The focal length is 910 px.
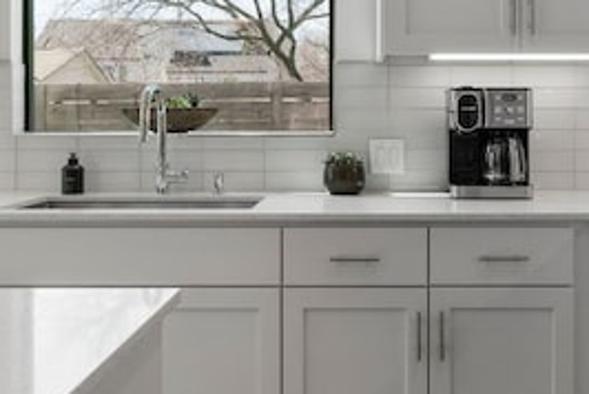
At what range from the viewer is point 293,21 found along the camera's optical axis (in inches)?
126

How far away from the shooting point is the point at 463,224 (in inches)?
95.9

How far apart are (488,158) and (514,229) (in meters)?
0.40

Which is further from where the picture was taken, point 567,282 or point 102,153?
point 102,153

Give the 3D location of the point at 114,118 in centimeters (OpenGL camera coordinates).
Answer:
(-62, 28, -327)

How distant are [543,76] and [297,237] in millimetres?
1097

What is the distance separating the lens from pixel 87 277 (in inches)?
101

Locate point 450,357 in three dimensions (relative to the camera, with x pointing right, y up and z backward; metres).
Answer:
(0.42, -0.43, -2.46)

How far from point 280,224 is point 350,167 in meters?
0.50

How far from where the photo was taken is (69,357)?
3.31ft

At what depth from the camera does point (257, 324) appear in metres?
2.51

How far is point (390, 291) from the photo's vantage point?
2.46m

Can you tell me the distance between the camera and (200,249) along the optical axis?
8.24ft

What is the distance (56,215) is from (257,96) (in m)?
0.95

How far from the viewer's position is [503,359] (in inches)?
96.3

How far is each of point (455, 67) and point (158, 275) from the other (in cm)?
120

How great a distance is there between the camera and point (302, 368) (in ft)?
8.20

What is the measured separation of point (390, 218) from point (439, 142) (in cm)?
69

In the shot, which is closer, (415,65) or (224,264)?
(224,264)

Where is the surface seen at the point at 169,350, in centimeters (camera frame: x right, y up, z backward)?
(-33, -41, -253)

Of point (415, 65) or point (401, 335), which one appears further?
point (415, 65)
